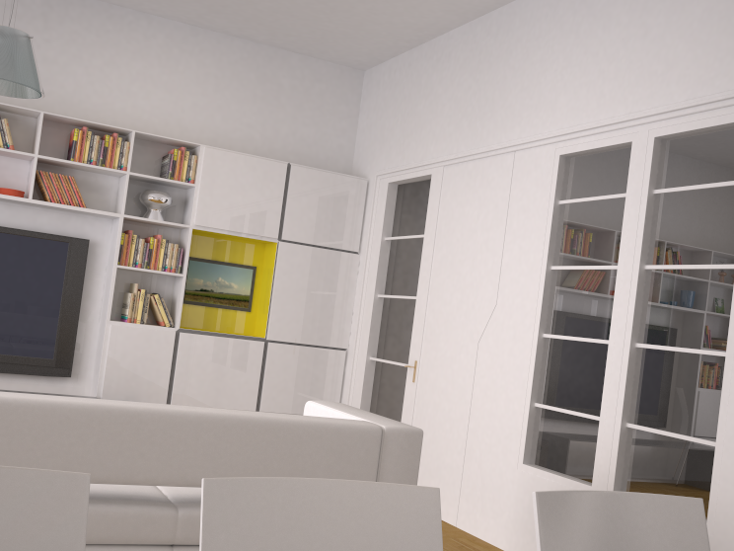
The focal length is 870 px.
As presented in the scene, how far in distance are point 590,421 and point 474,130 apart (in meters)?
2.32

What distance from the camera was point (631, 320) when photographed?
4524 mm

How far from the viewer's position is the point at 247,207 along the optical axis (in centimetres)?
705

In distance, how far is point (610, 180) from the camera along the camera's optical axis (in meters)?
4.89

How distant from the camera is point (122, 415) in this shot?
288cm

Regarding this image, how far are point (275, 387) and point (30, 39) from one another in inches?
136

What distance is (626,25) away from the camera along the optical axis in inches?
192

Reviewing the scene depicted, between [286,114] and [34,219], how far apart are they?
7.57 feet

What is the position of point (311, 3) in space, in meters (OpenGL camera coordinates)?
(-0.41, 1.98, -6.42)

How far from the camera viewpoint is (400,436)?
334cm

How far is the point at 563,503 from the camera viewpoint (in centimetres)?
183

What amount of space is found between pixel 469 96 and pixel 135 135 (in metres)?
2.60

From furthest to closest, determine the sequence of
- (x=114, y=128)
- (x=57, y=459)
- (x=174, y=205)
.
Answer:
(x=174, y=205)
(x=114, y=128)
(x=57, y=459)

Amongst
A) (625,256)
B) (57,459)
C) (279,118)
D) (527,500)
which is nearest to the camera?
(57,459)

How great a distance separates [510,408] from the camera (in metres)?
5.33

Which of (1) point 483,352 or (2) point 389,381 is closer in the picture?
(1) point 483,352

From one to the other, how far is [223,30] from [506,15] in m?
2.50

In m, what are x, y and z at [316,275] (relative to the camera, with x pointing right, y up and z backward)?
(-0.43, 0.00, -7.32)

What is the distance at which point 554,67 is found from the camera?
5416 mm

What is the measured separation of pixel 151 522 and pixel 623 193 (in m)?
3.09

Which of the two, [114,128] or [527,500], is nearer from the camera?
[527,500]

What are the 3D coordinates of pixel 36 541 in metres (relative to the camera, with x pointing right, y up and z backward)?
(-0.51, -0.41, -1.34)

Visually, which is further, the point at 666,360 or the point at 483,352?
the point at 483,352
